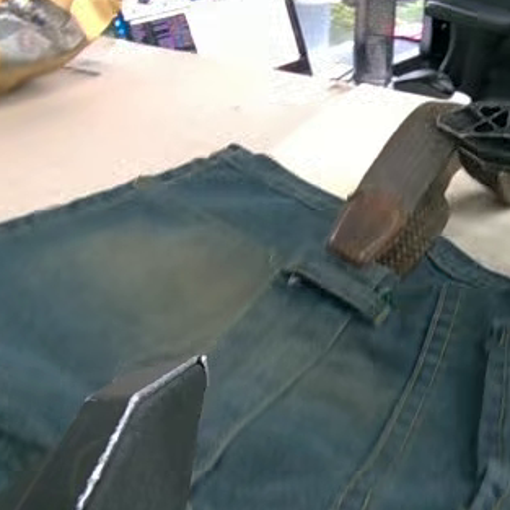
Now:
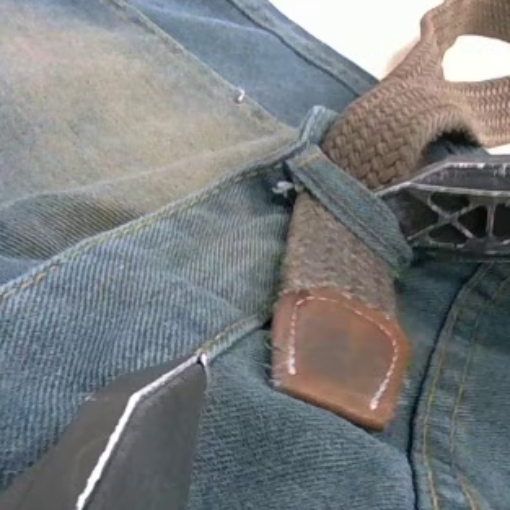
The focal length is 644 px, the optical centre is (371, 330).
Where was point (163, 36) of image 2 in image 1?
[218, 224]
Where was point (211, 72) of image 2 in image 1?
[250, 242]
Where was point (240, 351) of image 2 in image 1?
[259, 430]
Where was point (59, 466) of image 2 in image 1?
on the gripper
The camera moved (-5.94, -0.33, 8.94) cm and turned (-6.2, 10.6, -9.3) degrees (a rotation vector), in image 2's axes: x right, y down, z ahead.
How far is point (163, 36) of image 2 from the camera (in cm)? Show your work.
In image 1: (218, 224)
Lens distortion: small
With the camera's turn undone = (218, 224) rotated by (6.2, -10.6, 9.3) degrees = (106, 106)
Disparity in y = 106 - 36 = 70 px
Pixels from centre = 106 - 330 = -224 px
Depth = (focal length * move down - pixels from centre * move ahead) / disparity = (644 * (-0.33) - (-224) * 8.94) / 70 = (-212.52 - (-2002.56)) / 70 = 1790.04 / 70 = 25.6 cm
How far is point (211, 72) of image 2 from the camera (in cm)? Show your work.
In image 1: (250, 242)
Lens distortion: small
With the camera's turn undone = (250, 242) rotated by (6.2, -10.6, 9.3) degrees = (140, 133)
Disparity in x = 140 - 211 = -71 px
Pixels from centre = 140 - 371 = -231 px
Depth = (focal length * move right - pixels from centre * move ahead) / disparity = (644 * (-5.94) - (-231) * 8.94) / (-71) = (-3825.36 - (-2065.14)) / (-71) = -1760.22 / (-71) = 24.8 cm
